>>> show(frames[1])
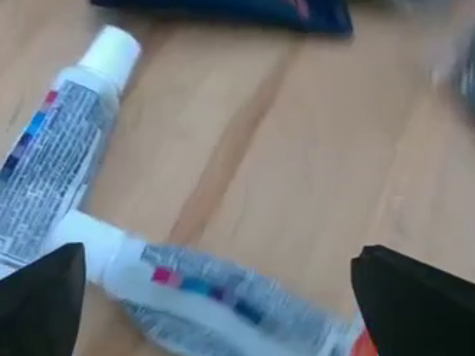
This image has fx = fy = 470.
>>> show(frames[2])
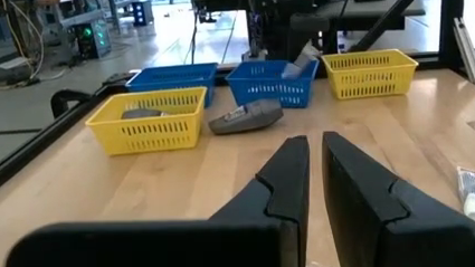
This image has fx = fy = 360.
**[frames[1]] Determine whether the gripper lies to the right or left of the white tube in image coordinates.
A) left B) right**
B

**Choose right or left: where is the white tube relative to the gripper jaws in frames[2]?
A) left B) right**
B

